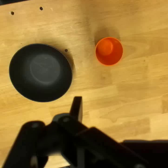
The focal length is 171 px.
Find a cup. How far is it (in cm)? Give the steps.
Location: (109, 51)
Endpoints: (95, 51), (123, 51)
Size in pixels = 123 - 95 = 28 px
True size ~ 8.5 cm
Depth = focal length * true size / size in pixels = 171 * 8.5 / 28 = 51.9 cm
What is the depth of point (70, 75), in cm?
49.5
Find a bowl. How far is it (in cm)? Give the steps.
Location: (41, 72)
Endpoints: (23, 47), (57, 98)
Size in pixels = sqrt((57 - 23)**2 + (98 - 47)**2) = 61 px
True size ~ 17.0 cm
Depth = focal length * true size / size in pixels = 171 * 17.0 / 61 = 47.7 cm
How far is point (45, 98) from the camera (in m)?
0.520
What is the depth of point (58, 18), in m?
0.489
